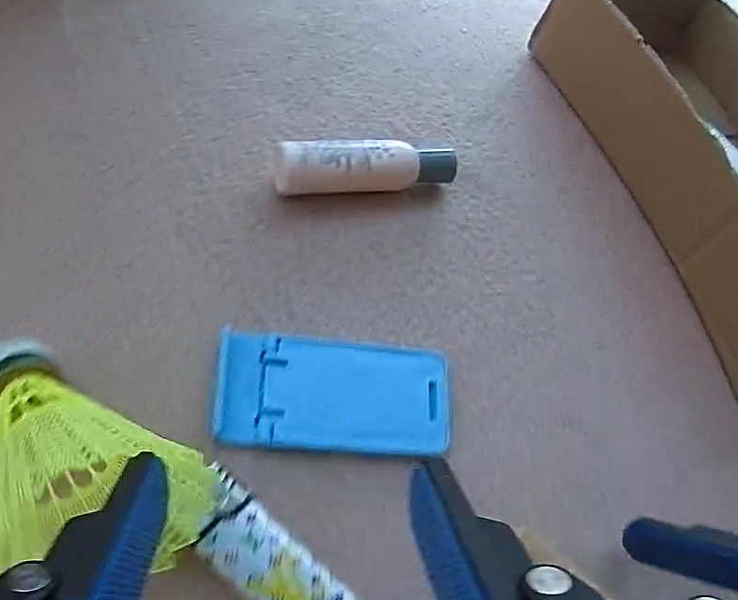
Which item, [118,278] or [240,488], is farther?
[118,278]

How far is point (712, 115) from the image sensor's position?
33.1 cm

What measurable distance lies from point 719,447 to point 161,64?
306 mm

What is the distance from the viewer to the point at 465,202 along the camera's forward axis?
236 mm

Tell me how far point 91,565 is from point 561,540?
6.51 inches

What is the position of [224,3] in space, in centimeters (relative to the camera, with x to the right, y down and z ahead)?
(-6.9, -15.2, 25.7)

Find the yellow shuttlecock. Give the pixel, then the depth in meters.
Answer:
(63,453), 0.125 meters

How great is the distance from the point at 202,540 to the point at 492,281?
0.143m

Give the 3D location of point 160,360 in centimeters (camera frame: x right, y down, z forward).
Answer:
(-6.6, 1.9, 17.5)

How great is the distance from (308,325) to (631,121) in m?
0.189

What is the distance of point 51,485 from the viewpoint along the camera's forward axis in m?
0.120

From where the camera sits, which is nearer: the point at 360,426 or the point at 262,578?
the point at 262,578

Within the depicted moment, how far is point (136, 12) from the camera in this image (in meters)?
0.241

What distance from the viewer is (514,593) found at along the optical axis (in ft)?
0.249

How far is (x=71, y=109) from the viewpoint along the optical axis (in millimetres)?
207

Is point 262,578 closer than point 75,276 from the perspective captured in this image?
Yes

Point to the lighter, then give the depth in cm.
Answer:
(295, 589), 14.7 cm

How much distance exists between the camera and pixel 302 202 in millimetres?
215

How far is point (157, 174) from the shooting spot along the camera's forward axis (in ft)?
0.668
